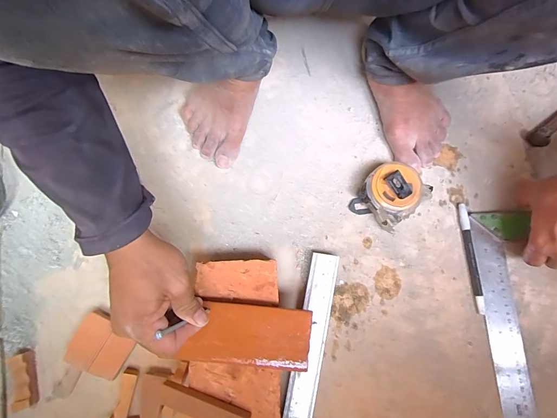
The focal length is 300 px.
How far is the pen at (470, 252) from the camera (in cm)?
40.5
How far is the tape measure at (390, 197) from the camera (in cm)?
40.7
